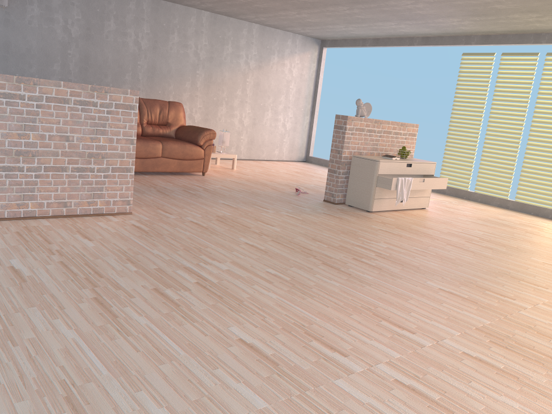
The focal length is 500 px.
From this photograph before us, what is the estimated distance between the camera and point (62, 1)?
7.00 metres

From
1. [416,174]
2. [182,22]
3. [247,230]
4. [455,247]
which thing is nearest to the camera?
[247,230]

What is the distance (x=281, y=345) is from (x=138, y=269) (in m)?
1.19

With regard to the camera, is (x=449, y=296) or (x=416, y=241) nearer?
(x=449, y=296)

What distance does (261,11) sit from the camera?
306 inches

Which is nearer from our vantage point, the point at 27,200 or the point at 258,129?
the point at 27,200

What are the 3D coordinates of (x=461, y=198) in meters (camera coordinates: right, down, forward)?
(2.92, -0.14, 7.89)

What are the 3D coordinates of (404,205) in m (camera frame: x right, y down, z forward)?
(1.57, -0.02, 6.15)

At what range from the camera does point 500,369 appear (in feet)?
7.59

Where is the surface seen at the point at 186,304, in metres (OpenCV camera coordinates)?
(-0.47, 0.51, 2.63)

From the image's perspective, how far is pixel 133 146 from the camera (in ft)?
14.0

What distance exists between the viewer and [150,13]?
25.6ft

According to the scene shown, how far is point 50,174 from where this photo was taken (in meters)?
3.89

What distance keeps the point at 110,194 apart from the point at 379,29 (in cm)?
563

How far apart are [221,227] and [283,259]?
0.89m

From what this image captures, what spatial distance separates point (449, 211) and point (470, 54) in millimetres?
2791

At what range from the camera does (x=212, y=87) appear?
879cm

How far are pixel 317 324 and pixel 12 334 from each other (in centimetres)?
140

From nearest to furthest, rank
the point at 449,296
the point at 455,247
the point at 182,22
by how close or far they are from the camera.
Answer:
1. the point at 449,296
2. the point at 455,247
3. the point at 182,22

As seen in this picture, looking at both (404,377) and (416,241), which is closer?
(404,377)

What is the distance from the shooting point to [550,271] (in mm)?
4147

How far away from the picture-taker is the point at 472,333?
8.83ft

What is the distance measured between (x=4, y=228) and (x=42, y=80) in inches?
43.6
